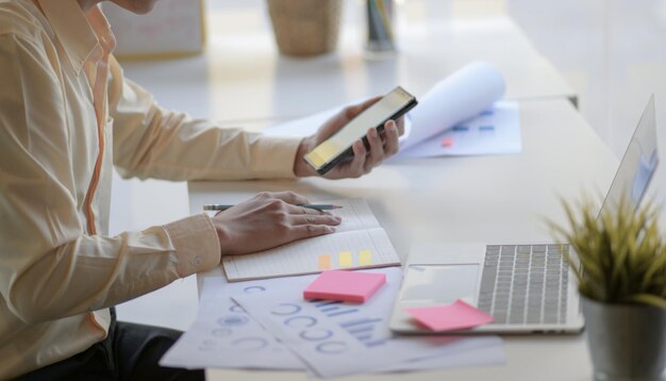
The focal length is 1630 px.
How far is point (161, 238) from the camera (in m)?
1.762
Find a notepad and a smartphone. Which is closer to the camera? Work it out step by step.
Notepad: at (322, 248), depth ≈ 181.6 cm
Smartphone: at (360, 130), depth ≈ 208.3 cm
Comparison: 181.6 < 208.3
Answer: notepad
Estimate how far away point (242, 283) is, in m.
1.735
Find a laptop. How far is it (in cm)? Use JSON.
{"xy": [517, 268], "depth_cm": 172.0}
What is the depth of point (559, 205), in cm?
194.3
